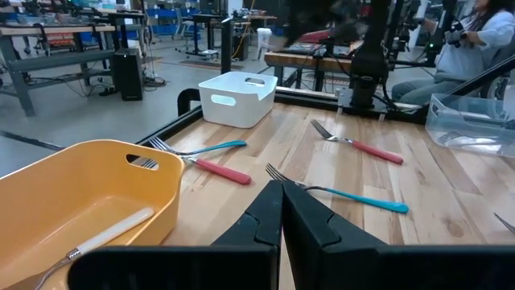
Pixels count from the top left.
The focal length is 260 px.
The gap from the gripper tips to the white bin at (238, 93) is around 44.2 centimetres.
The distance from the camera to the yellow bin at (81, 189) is 30.6 centimetres.
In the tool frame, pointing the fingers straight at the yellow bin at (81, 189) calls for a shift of 22.2 centimetres left and 9.6 centimetres down.
